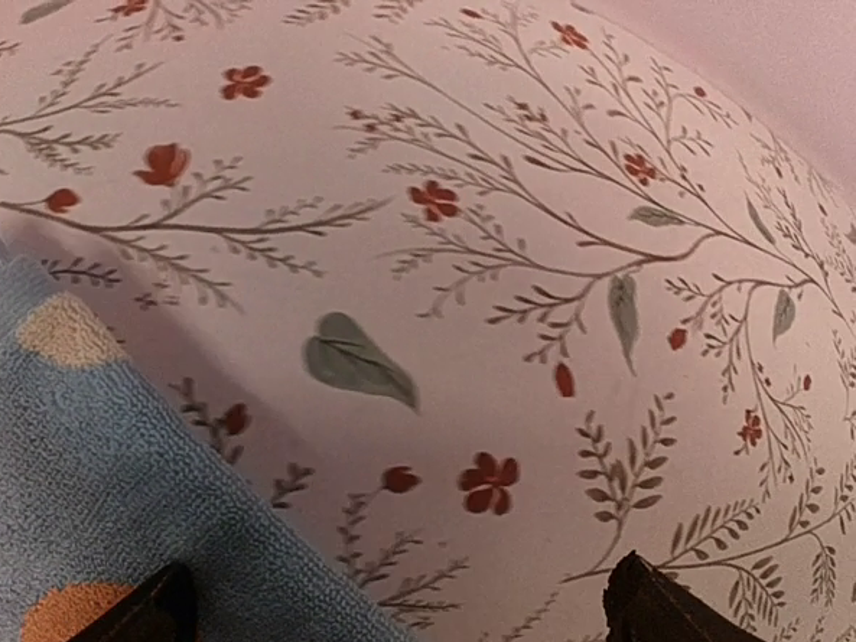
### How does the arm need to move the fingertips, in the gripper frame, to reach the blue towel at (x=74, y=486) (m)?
left: 0.072, up: 0.020, forward: 0.006

